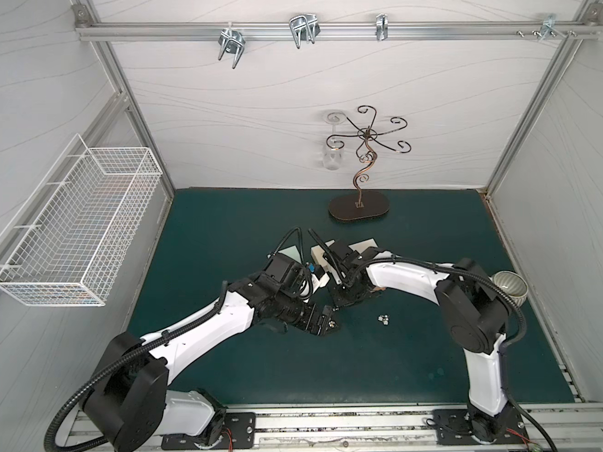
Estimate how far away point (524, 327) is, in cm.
48.1
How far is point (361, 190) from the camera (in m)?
1.12
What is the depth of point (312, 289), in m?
0.74
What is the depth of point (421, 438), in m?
0.74
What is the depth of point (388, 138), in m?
0.93
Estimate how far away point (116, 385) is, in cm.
45.0
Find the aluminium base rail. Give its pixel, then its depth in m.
(534, 426), 0.726 m
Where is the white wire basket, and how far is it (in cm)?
(107, 205), 76.0 cm
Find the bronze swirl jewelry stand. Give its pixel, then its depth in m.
(368, 147), 0.988 m
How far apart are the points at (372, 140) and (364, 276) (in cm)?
42.3
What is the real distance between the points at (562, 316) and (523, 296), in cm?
15.3
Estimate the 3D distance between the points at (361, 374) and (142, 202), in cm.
65.8
